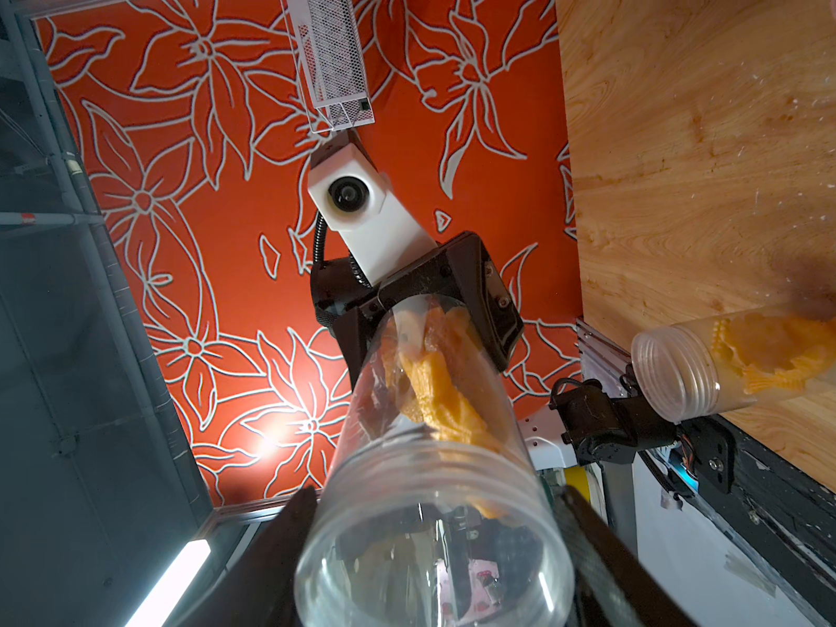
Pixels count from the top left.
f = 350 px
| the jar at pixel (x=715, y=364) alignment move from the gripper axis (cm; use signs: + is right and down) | [18.9, 5.4] |
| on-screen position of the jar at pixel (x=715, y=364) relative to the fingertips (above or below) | above |
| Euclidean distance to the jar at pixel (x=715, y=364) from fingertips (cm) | 24.0 |
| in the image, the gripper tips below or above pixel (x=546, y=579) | above |
